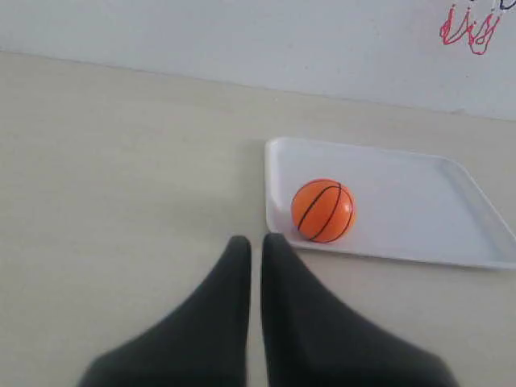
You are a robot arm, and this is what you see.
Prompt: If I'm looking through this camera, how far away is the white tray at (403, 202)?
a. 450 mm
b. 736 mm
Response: a

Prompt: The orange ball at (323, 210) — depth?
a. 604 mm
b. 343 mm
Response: b

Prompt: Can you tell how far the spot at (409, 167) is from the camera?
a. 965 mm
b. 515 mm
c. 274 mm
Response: b

